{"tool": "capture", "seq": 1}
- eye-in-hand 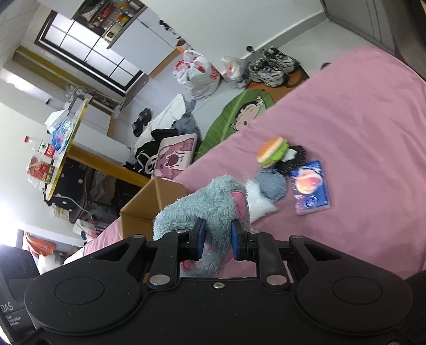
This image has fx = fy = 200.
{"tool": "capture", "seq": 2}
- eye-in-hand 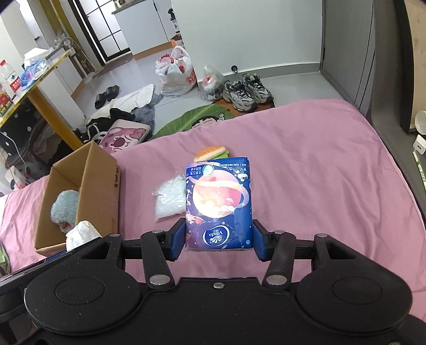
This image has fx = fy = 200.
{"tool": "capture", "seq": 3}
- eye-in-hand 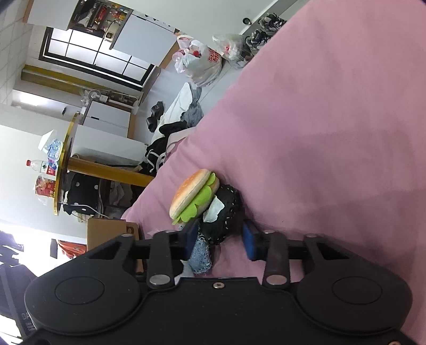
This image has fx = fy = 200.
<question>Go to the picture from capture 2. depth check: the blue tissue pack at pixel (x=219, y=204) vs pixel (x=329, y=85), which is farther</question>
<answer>Pixel (x=329, y=85).</answer>
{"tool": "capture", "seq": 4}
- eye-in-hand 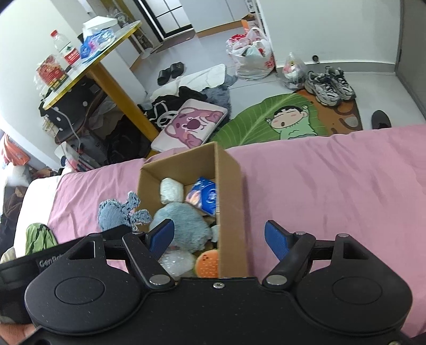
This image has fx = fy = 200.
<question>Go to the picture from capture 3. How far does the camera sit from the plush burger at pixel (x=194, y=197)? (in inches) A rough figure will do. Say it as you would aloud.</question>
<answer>Seven inches.</answer>
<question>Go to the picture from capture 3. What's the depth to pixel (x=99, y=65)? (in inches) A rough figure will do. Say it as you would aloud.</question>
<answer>Eighty-eight inches.</answer>
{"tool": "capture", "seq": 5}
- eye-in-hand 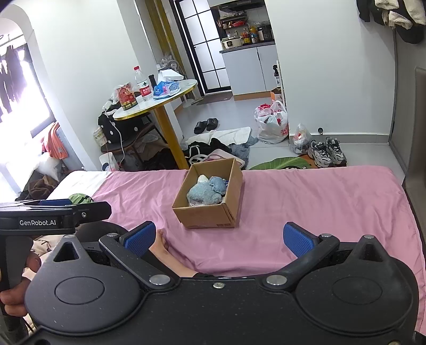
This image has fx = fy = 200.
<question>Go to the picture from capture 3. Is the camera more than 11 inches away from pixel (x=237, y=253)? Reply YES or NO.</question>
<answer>NO.</answer>
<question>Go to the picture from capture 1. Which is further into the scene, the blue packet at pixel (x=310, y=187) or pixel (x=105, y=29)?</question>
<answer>Pixel (x=105, y=29).</answer>
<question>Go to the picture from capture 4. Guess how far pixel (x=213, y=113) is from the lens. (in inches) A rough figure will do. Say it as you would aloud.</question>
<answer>Forty-one inches.</answer>
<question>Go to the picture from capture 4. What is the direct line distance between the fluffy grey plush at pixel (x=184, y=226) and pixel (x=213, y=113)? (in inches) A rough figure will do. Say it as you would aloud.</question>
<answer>Thirty-four inches.</answer>
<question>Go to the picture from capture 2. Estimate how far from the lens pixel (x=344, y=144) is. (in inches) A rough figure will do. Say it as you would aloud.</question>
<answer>Twelve inches.</answer>
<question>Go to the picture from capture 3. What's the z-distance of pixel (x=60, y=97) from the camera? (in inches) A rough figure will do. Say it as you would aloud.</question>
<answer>Eighty-three inches.</answer>
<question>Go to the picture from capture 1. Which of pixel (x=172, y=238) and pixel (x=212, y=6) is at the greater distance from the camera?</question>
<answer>Pixel (x=212, y=6).</answer>
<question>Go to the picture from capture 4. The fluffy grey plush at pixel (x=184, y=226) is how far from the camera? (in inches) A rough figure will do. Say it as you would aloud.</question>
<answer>Eleven inches.</answer>
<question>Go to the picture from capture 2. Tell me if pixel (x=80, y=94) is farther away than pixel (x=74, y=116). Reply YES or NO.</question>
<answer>YES.</answer>
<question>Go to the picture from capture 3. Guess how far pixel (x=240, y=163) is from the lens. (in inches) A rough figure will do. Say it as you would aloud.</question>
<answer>Seven inches.</answer>
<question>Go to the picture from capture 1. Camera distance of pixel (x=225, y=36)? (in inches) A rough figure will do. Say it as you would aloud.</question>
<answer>Thirty-nine inches.</answer>
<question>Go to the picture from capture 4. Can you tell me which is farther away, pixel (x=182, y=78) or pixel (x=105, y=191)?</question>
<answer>Pixel (x=182, y=78).</answer>
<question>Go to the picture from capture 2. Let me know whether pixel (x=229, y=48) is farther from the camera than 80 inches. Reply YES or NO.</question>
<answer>NO.</answer>
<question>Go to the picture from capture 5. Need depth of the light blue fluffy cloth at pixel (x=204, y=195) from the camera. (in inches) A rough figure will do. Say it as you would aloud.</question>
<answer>Twenty-two inches.</answer>
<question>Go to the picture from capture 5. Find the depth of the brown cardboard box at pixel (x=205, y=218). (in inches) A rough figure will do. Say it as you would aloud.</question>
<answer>Twenty inches.</answer>
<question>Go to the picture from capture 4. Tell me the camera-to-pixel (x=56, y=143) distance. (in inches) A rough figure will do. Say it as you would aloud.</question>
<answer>Forty-one inches.</answer>
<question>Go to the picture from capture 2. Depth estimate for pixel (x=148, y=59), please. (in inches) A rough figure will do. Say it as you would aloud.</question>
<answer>Seventy-six inches.</answer>
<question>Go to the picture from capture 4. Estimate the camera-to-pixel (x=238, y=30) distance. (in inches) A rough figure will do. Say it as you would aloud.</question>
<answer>Sixty-eight inches.</answer>
